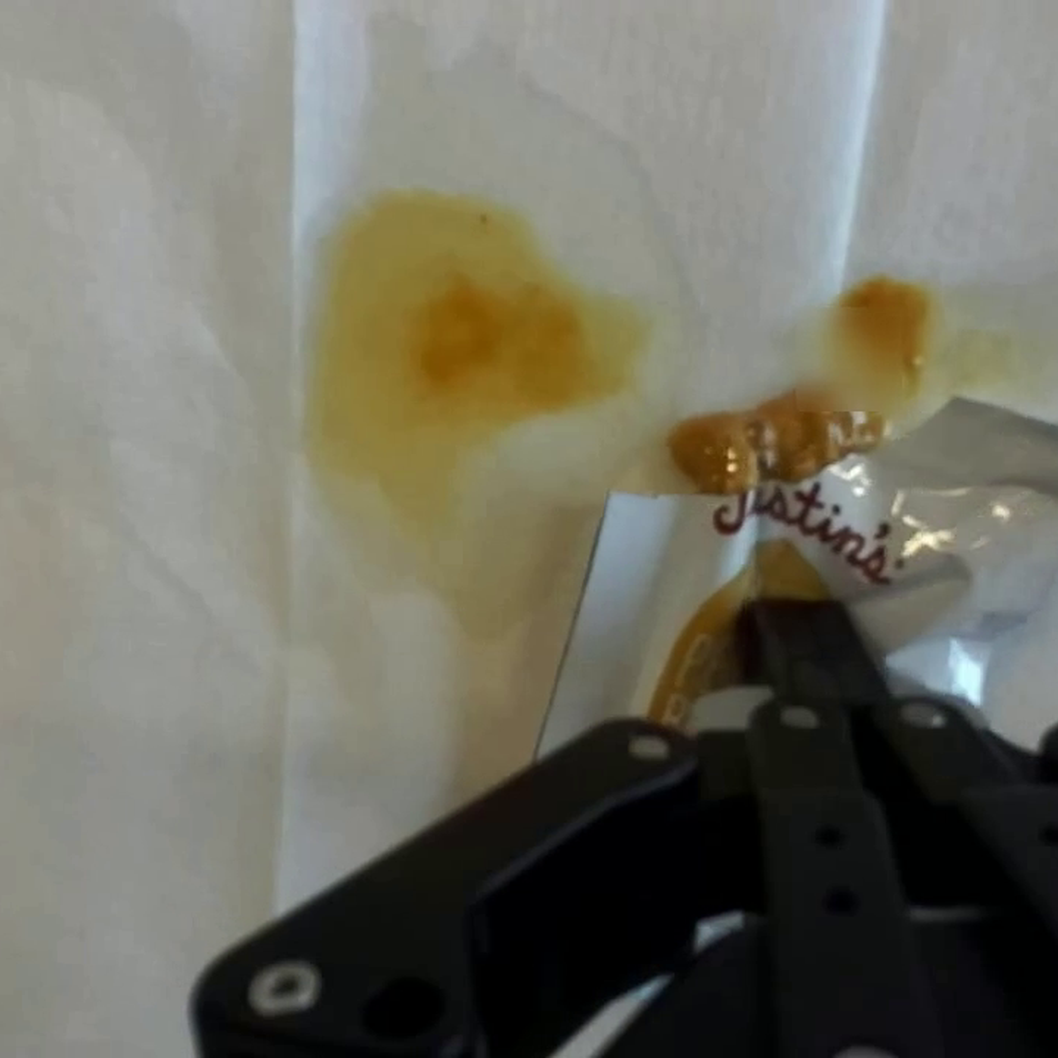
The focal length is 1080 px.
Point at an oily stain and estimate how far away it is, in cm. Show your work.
Pixel: (469, 347)
Edges: (348, 477), (536, 241)
Apparent span = √((536 - 348)² + (477 - 241)²) = 302 px
True span ≈ 4.8 cm
Distance = focal length × true span / apparent span = 1080 × 4.8 / 302 = 17.2 cm
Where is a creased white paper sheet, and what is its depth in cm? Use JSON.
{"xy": [169, 700], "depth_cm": 18.8}
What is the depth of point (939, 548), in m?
0.163
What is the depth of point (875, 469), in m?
0.165
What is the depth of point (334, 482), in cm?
17.5
